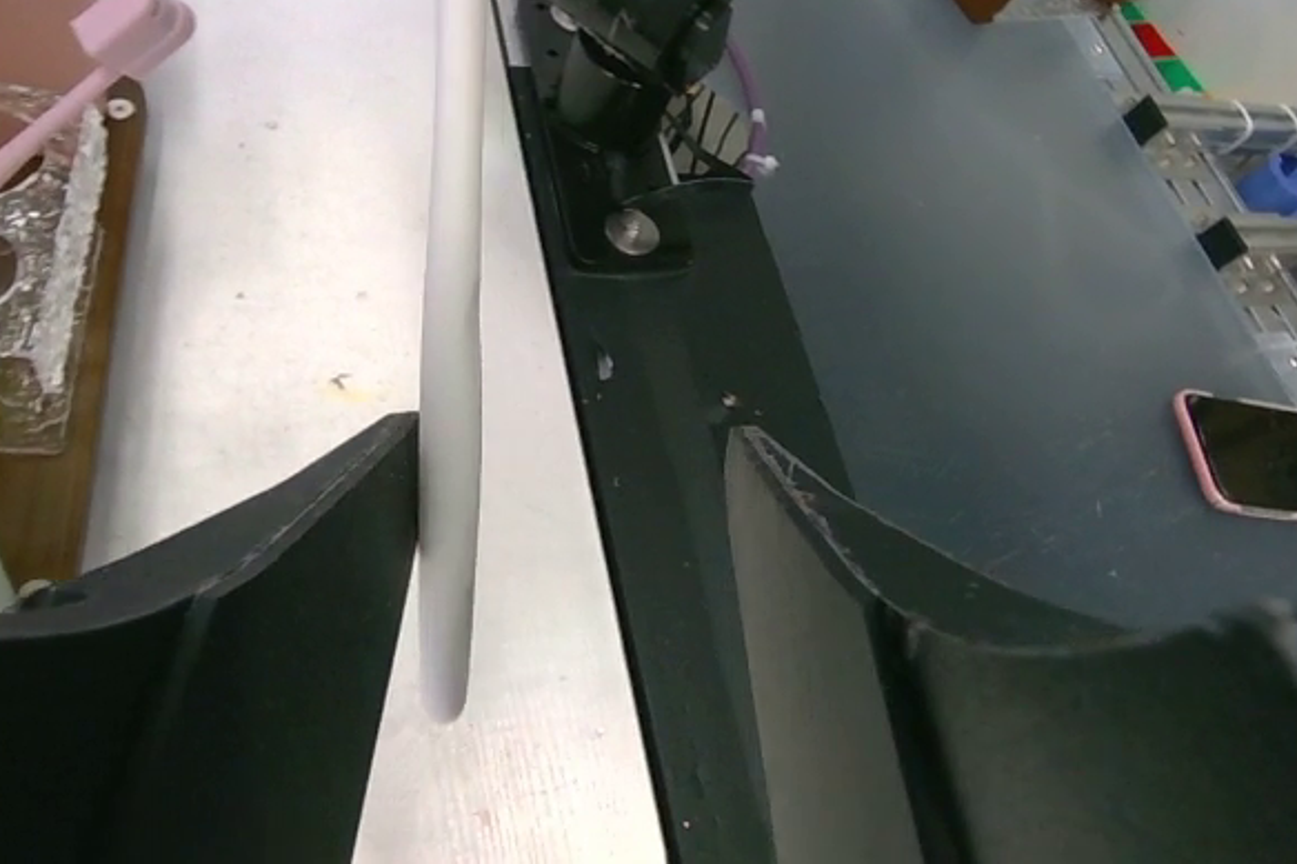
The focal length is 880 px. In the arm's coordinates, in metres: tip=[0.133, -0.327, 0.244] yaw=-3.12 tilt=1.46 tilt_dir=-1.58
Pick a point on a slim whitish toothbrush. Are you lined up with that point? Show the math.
Slim whitish toothbrush: at (458, 243)
Where the gripper would land, going straight down: (425, 690)
Error right in the image ≈ -0.026 m, ignoring height (the point only appears right of the landing spot because of the viewpoint)
Error up in the image ≈ 0.004 m
Image right, in the arm's axes = (cos(yaw), sin(yaw)) = (cos(-3.12), sin(-3.12)) = (-1.000, -0.022)
Image up, in the arm's axes = (-sin(yaw), cos(yaw)) = (0.022, -1.000)
Move = error right · image right + error up · image up = -0.026 · (-1.000, -0.022) + 0.004 · (0.022, -1.000) = (0.026, -0.003) m
New position = tip + move = (0.133, -0.327) + (0.026, -0.003) = (0.159, -0.330) m
Length of the move = √(0.026² + (-0.003)²) = 0.026 m
Lined up (within 0.02 m)? 0.026 ≥ 0.02, so no
